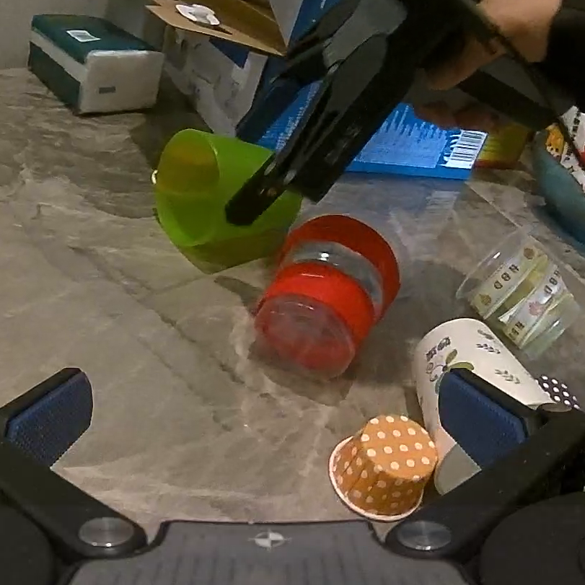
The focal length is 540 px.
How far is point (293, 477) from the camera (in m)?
0.23
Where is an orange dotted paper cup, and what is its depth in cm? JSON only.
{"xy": [384, 464], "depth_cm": 21.2}
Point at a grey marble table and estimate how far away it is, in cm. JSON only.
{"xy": [12, 200], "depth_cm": 33.5}
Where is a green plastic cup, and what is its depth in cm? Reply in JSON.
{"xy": [218, 200], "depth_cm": 31.9}
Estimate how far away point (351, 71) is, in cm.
23.9
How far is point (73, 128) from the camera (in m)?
0.44
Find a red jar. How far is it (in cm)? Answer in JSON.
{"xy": [326, 294], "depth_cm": 25.5}
